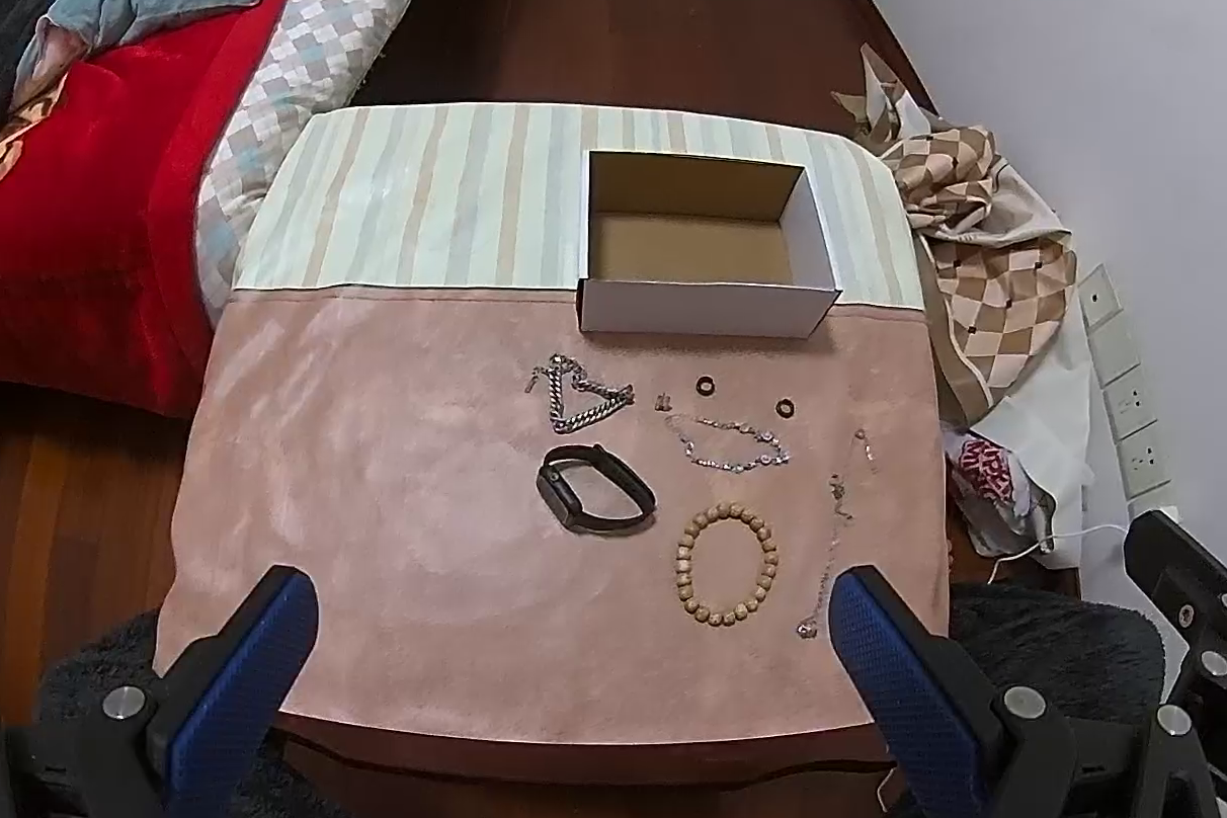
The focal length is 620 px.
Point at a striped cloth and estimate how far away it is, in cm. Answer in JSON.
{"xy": [405, 192], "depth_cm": 50.2}
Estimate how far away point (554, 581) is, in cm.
37.8
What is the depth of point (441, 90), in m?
1.180
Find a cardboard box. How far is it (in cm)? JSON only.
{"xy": [692, 247], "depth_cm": 48.1}
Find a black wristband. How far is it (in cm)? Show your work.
Location: (557, 494)
Edges: (539, 488), (650, 488)
Span in the image = 650 − 539 = 111 px
Physical span ≈ 7.2 cm
Depth = focal length × physical span / span in the image = 620 × 7.2 / 111 = 40.2 cm
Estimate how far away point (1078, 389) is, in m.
0.704
